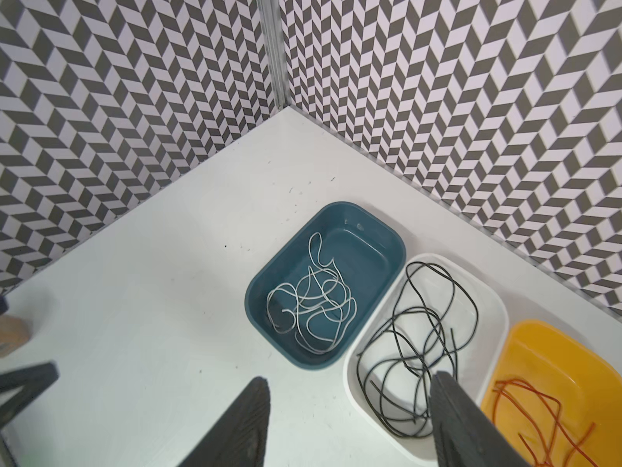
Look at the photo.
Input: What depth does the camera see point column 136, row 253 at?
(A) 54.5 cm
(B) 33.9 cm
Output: (A) 54.5 cm
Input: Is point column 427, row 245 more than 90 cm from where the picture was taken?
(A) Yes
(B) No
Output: (B) No
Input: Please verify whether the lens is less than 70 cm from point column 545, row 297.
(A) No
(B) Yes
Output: (B) Yes
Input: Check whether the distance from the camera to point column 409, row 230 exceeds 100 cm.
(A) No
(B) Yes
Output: (A) No
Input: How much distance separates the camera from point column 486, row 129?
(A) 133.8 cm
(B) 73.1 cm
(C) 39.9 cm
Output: (C) 39.9 cm
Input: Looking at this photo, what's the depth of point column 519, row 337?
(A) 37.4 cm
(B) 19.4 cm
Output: (A) 37.4 cm
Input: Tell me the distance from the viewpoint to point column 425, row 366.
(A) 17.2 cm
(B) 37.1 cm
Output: (B) 37.1 cm
